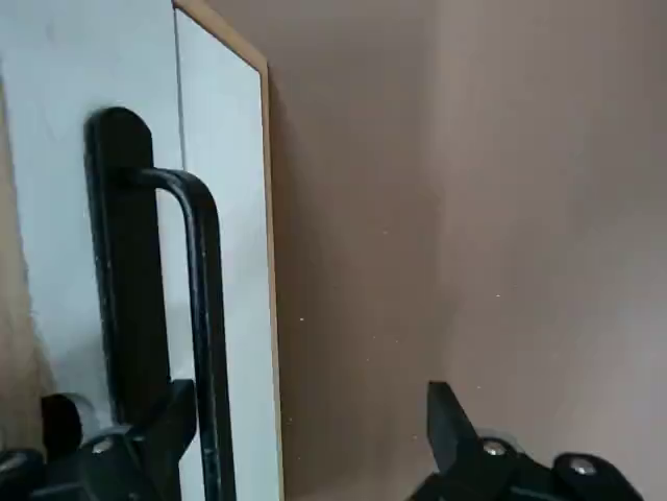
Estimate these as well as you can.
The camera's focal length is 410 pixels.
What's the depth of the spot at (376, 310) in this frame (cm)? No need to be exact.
around 29 centimeters

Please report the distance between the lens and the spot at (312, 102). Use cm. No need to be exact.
around 28 centimeters

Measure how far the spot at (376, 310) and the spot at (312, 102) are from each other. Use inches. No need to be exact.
around 6 inches

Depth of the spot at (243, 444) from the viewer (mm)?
around 243 millimeters

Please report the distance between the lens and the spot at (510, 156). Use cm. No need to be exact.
around 26 centimeters

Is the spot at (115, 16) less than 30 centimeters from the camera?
yes

